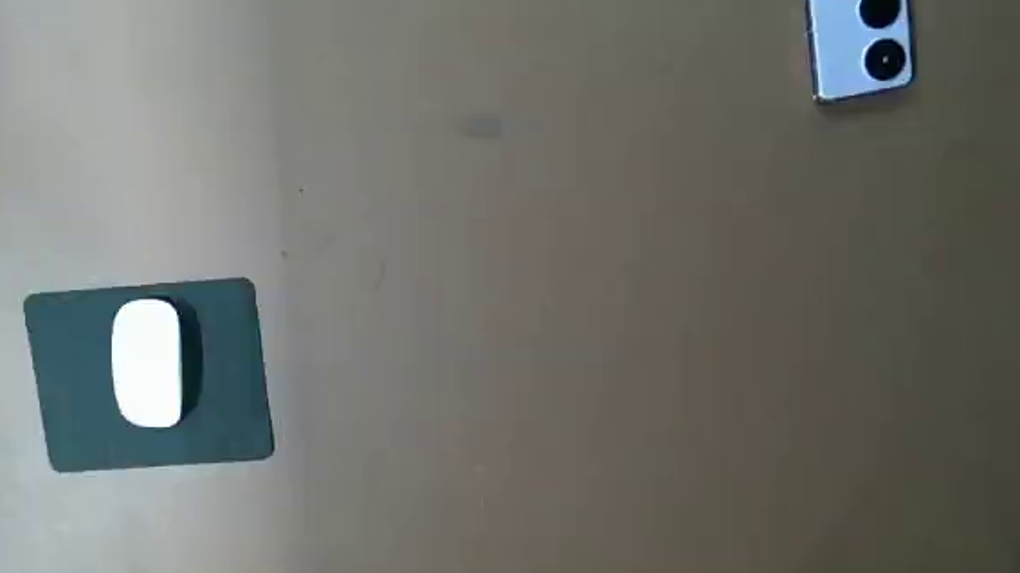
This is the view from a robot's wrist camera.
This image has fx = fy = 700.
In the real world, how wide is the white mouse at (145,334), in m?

0.061

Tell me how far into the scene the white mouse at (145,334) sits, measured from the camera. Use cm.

59.4

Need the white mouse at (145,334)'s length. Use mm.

111

